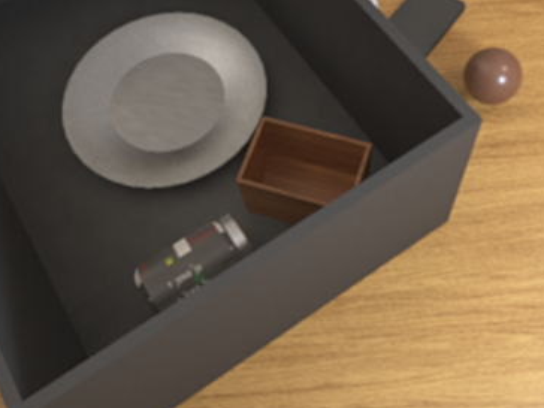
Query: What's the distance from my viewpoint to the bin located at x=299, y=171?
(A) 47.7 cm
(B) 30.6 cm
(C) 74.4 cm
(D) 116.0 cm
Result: (C)
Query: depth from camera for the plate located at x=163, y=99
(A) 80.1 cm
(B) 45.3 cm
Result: (A)
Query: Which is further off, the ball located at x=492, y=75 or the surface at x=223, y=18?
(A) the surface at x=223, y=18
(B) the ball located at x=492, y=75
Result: (A)
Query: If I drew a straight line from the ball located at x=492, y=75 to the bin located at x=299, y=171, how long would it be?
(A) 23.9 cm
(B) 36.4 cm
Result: (A)
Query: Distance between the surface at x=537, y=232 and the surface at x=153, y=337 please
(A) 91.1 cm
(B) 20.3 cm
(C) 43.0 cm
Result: (C)
